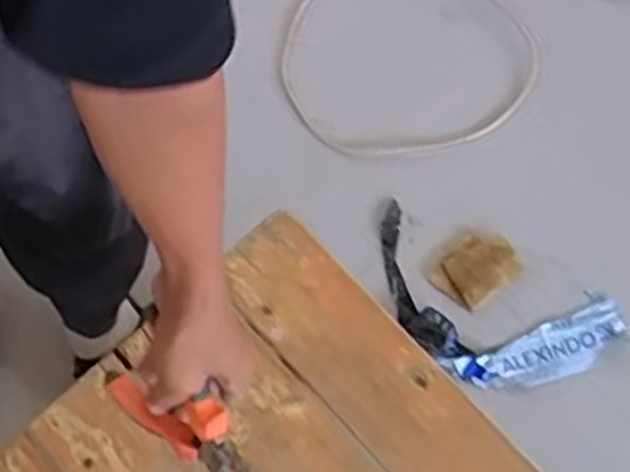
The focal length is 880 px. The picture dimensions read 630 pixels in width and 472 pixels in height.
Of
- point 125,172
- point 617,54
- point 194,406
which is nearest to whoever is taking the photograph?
point 125,172

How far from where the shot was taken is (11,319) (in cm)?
128.7

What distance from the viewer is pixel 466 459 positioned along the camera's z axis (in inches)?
28.53

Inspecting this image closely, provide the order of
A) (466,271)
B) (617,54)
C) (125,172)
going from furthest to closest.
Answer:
1. (617,54)
2. (466,271)
3. (125,172)

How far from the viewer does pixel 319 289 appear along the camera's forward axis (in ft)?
2.56

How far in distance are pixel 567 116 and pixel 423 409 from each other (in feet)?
2.77

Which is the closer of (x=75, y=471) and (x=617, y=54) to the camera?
(x=75, y=471)

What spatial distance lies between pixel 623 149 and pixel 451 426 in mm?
823

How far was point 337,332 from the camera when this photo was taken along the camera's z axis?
0.77m

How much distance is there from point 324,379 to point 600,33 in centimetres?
90.7

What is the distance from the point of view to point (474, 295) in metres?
1.18

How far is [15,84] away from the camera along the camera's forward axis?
0.63m

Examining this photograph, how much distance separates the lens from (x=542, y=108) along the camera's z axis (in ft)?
4.82

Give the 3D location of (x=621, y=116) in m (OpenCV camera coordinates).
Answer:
(0.484, -0.189, 1.403)

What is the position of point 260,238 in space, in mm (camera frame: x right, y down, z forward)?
(-49, 2, 790)

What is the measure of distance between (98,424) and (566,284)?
28.03 inches

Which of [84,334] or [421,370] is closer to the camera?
[421,370]

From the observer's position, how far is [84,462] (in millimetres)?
721

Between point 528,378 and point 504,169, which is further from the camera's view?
point 504,169

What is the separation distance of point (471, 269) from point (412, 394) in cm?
47.9

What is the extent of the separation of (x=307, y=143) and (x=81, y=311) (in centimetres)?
40.9

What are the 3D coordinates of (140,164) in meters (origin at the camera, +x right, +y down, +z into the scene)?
(-0.095, -0.039, 0.474)

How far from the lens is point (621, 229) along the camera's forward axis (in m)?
1.40
